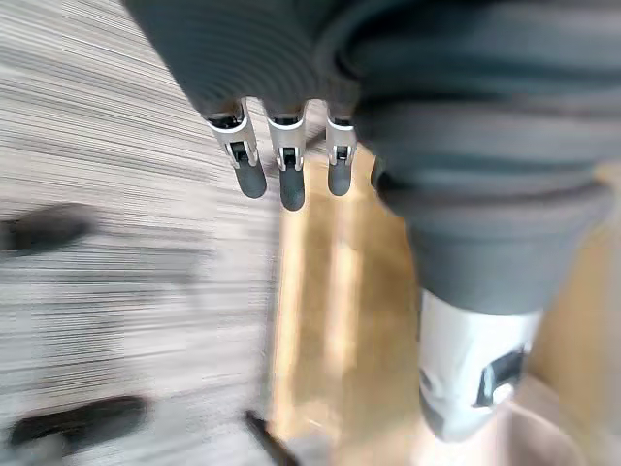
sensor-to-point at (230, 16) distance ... 52 millimeters
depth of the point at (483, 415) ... 117 millimeters
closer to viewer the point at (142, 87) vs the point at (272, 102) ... the point at (272, 102)
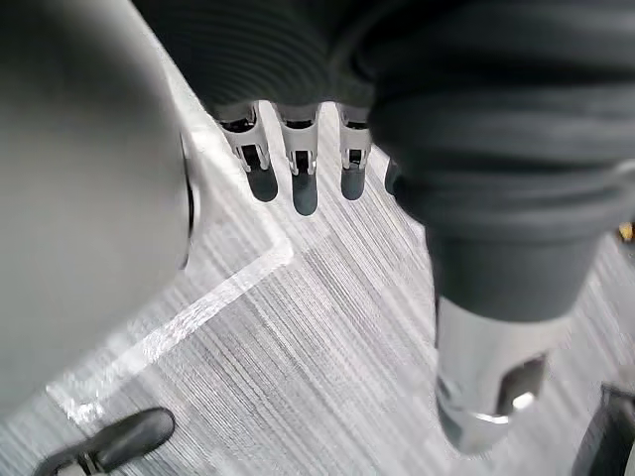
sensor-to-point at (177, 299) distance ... 523 millimeters
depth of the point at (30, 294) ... 130 millimeters
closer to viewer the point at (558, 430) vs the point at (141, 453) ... the point at (141, 453)
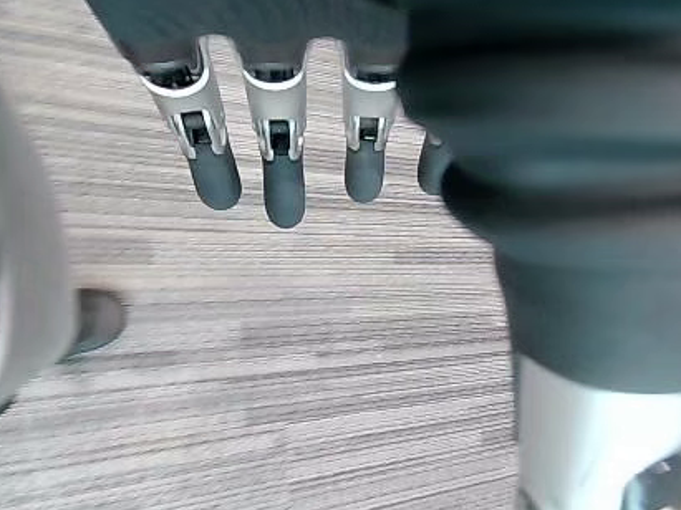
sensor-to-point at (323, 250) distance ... 614 millimeters
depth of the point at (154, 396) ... 511 millimeters
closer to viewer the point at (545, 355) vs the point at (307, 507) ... the point at (545, 355)
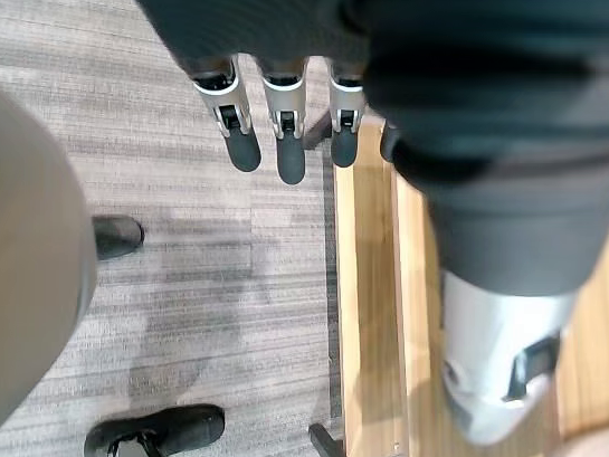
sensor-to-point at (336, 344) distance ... 623 millimeters
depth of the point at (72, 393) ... 493 millimeters
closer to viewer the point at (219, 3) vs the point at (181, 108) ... the point at (219, 3)
